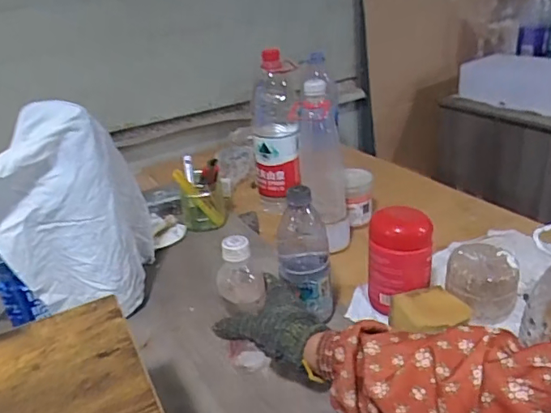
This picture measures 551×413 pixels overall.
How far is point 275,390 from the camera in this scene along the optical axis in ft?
1.898

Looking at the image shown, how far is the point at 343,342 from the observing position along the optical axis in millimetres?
475

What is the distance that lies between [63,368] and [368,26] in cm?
100.9

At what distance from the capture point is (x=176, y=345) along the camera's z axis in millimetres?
649

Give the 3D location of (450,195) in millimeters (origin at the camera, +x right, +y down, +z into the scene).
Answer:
(345, -22, 981)

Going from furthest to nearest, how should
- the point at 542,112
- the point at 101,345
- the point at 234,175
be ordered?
the point at 542,112 > the point at 234,175 > the point at 101,345

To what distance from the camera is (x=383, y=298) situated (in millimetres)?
673

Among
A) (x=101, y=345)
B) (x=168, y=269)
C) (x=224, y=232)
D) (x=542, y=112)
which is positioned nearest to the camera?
(x=101, y=345)

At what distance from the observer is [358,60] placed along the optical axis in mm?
1421

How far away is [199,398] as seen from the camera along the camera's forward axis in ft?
1.877

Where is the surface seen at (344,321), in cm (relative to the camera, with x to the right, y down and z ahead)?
(9.4, 15.7, 67.1)

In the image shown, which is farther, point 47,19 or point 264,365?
point 47,19

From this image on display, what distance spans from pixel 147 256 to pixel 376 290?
1.310 feet

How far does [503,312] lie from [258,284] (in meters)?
0.327

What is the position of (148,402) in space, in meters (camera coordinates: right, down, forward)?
(-0.090, 0.139, 0.350)

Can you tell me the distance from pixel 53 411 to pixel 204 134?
3.260ft

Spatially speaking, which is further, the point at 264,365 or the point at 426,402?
the point at 264,365

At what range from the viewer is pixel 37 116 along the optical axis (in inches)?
23.50

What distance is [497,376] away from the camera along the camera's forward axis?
13.04 inches

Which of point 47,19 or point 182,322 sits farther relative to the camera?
point 47,19

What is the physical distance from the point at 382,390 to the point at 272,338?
138mm

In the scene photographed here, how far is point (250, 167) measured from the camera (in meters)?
1.178

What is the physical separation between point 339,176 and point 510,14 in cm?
109.4
